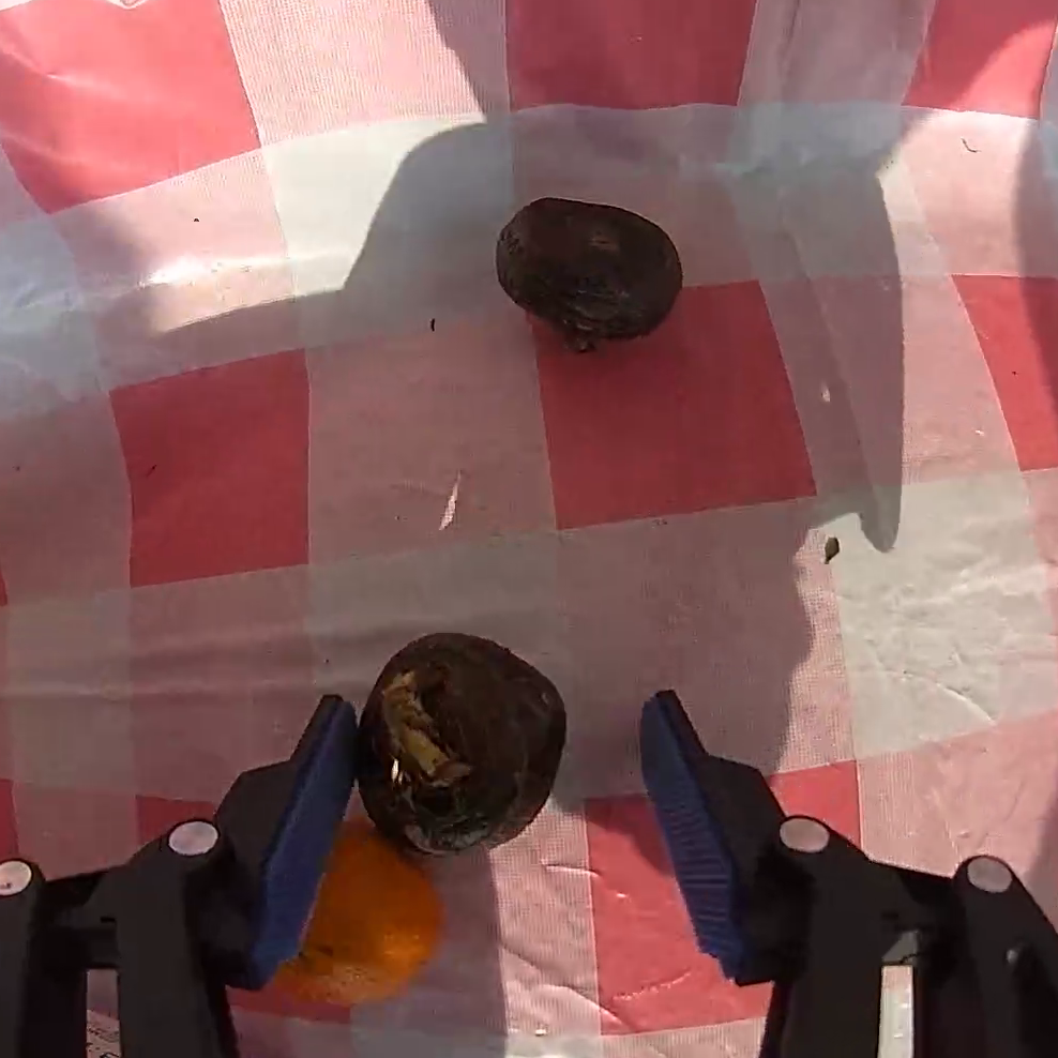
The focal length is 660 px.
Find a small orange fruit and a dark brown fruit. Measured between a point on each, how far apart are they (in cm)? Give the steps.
Small orange fruit: pixel (364, 927), depth ≈ 9.8 cm
Dark brown fruit: pixel (462, 745), depth ≈ 11.0 cm
Offset in the image plane ≈ 3.5 cm
Depth offset = 11.0 - 9.8 = 1.2 cm
Distance = √(offset in the image plane² + depth offset²) = √(3.5² + 1.2²) = 3.7 cm
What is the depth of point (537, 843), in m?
0.12
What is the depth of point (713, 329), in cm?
13.9
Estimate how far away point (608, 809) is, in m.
0.12
